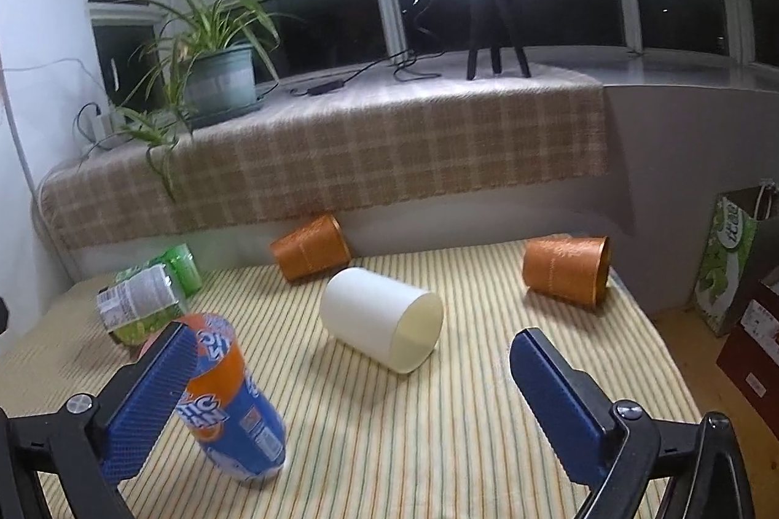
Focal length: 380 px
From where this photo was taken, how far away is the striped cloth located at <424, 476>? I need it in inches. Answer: 8.4 inches
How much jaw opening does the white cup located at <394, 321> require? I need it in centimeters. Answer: 6.7 centimeters
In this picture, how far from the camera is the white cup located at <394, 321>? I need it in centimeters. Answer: 28.0 centimeters
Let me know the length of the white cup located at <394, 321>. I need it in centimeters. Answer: 11.1 centimeters
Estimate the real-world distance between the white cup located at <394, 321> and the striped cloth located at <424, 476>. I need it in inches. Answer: 4.8 inches
